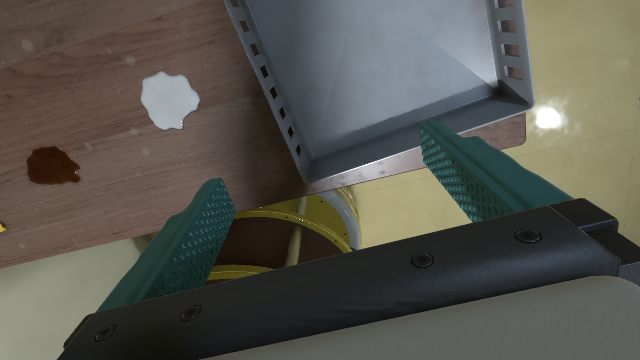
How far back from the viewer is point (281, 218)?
85.2 cm

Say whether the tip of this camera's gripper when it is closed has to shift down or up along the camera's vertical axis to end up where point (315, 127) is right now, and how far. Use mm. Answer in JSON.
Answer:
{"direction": "up", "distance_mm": 60}

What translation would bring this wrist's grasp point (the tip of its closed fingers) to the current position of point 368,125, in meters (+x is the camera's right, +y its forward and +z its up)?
(0.059, 0.227, 0.062)

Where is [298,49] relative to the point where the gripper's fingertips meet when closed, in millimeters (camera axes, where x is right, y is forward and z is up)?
(-26, 192, 143)

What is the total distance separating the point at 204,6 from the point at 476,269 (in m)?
0.400

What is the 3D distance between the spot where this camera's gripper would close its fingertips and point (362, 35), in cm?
24.5

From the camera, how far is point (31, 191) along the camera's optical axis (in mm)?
471

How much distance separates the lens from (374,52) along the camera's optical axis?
376mm

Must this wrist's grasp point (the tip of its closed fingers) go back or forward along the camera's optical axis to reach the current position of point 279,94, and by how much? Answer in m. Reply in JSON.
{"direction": "forward", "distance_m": 0.199}

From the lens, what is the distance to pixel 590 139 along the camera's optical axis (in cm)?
119.2

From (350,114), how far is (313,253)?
564mm

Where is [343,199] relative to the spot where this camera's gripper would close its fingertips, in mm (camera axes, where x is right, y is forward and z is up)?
(78, 935, -72)

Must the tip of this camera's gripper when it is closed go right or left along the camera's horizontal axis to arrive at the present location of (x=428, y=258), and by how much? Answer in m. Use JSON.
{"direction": "right", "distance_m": 0.021}

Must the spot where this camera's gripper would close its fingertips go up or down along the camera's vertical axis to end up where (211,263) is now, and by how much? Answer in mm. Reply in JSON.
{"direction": "down", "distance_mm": 43}

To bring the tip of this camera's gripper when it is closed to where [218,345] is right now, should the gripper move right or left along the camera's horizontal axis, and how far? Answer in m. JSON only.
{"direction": "left", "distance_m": 0.020}

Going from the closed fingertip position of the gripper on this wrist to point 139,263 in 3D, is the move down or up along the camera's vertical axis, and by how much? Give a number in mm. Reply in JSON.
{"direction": "down", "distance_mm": 36}

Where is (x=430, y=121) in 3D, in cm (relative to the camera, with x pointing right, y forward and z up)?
(5.7, 17.0, 3.0)

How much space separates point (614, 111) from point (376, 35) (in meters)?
1.235

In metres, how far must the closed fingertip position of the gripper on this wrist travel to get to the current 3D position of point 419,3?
0.270

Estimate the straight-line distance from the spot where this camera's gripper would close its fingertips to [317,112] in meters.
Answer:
0.235
